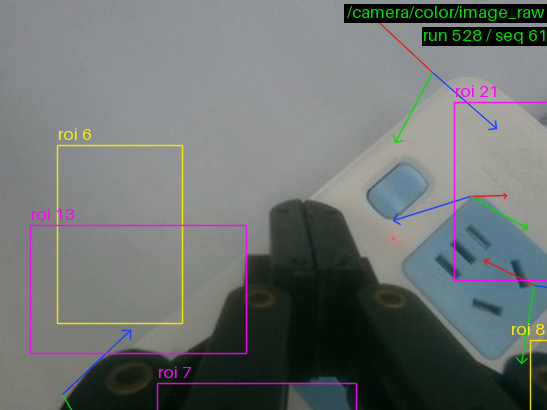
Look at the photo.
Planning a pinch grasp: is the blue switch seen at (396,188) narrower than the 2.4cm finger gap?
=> yes
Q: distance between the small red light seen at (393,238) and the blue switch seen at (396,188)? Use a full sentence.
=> The estimated distance from the blue switch seen at (396,188) to the small red light seen at (393,238) is 1.5cm.
